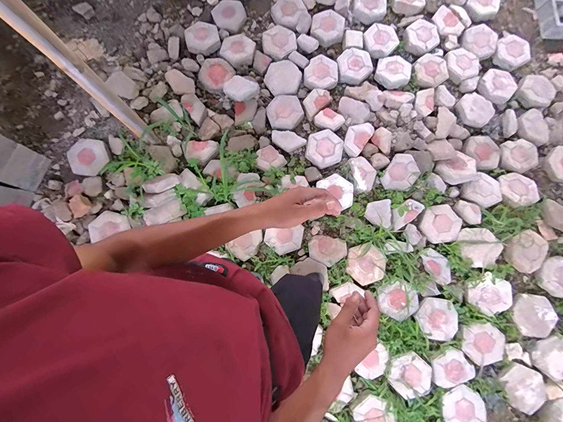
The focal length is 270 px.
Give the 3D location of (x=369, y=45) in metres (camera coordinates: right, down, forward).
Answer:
(0.535, -0.999, 1.645)

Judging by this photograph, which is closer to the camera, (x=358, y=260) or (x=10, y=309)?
(x=10, y=309)

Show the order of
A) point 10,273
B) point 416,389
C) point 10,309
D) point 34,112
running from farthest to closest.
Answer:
1. point 34,112
2. point 416,389
3. point 10,273
4. point 10,309

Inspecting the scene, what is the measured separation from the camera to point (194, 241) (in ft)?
1.383

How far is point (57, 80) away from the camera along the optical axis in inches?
62.84

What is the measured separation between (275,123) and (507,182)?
1.310 meters

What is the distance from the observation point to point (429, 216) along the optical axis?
1452 millimetres

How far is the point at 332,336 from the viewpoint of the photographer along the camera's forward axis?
43.4 cm

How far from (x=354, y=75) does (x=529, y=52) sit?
3.581 ft

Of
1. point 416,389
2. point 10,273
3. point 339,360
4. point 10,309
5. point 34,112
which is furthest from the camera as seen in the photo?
point 34,112

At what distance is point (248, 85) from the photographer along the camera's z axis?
5.081 feet

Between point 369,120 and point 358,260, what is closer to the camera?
point 358,260

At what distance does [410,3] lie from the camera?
1726 millimetres

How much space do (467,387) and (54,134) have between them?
98.78 inches

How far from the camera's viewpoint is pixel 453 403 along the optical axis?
1.293 m

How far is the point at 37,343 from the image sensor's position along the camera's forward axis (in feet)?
0.523

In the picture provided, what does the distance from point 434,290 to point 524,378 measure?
1.782 feet

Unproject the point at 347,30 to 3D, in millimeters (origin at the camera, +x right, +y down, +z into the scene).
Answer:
(406, -1111, 1675)

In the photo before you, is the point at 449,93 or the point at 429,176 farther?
the point at 449,93

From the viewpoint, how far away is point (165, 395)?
196 mm

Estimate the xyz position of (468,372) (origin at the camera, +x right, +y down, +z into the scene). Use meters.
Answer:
(0.897, 0.773, 1.305)

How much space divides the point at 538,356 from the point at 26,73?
10.145 ft

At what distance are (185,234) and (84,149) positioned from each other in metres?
1.437
